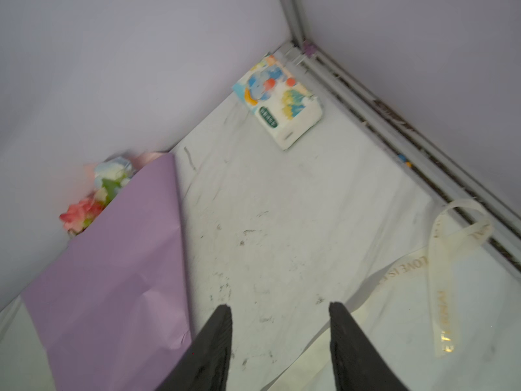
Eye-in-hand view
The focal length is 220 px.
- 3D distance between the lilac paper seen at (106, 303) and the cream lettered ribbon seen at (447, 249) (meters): 0.493
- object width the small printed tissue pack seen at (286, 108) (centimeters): 8.0
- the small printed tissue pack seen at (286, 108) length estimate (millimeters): 141
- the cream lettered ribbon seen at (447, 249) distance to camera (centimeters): 26.2
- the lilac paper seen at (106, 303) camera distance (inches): 13.7
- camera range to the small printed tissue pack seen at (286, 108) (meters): 0.330
